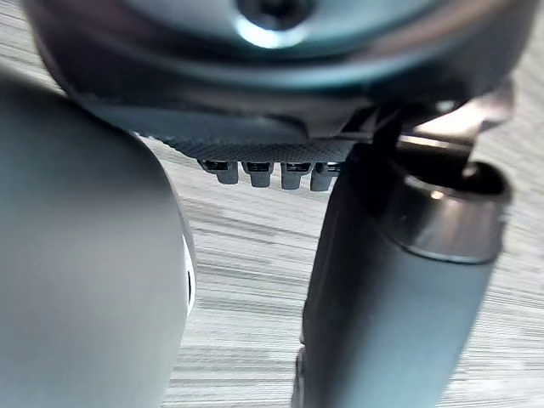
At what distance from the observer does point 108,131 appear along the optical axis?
6.5 cm

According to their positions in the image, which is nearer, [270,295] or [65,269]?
[65,269]

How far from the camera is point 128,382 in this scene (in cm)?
6.1

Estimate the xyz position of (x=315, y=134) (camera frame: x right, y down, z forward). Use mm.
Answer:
(8, -20, 59)

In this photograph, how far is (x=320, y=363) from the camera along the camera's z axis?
0.195 ft

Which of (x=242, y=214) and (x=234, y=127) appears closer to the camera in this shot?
(x=234, y=127)

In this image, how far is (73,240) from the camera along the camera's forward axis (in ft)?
0.161

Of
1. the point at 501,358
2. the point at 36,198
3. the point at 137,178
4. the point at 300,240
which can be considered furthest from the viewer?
the point at 501,358

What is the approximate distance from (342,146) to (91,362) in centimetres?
7.4

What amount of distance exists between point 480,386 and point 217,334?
0.904 meters

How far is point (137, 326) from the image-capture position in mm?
63

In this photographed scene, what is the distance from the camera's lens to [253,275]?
0.602 m

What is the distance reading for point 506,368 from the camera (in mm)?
889

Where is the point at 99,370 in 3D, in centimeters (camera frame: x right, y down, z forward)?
(-3.9, 3.2, 5.3)

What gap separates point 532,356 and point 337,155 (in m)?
1.414

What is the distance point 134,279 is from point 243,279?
21.45 inches

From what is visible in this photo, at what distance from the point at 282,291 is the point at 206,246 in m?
0.214

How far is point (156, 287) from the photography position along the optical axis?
0.240ft

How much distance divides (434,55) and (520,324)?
1.340m

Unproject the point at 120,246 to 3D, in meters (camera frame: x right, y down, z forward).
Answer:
(-0.039, 0.007, 0.060)

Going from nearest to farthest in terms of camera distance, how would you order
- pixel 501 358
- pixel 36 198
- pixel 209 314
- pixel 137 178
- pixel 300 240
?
pixel 36 198
pixel 137 178
pixel 209 314
pixel 300 240
pixel 501 358

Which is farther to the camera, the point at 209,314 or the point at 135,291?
the point at 209,314

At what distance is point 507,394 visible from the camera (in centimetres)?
87.8
